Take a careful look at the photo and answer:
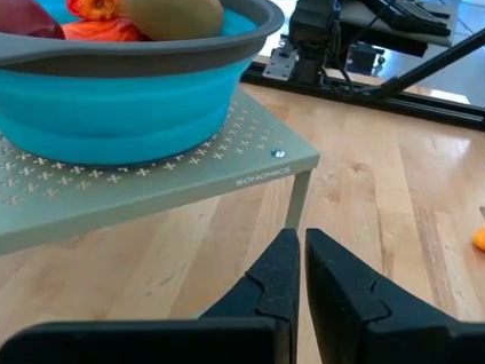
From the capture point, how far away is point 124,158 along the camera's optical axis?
19.6 centimetres

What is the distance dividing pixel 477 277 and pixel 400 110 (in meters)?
0.39

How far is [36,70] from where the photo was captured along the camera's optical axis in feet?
0.46

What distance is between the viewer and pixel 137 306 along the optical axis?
1.038 ft

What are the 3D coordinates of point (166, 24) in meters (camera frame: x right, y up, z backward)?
(-0.048, 0.101, -0.238)

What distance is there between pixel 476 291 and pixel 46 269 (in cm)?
41.1

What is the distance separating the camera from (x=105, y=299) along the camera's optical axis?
1.047 feet

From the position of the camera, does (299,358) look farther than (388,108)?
No

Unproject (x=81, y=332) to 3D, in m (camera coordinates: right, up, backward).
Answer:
(-0.016, -0.015, -0.037)

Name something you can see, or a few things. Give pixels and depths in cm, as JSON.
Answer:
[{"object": "perforated stand", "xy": [124, 179], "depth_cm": 20.6}]

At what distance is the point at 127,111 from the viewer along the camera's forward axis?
168mm

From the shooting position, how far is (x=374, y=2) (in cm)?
106.0

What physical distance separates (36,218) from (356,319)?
16.3cm

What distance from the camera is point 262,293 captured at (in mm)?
68

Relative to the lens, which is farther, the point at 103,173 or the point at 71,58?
the point at 103,173

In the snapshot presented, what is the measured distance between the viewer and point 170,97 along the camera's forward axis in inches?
6.73

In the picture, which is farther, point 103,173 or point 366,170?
point 366,170

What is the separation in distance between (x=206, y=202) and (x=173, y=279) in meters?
0.11
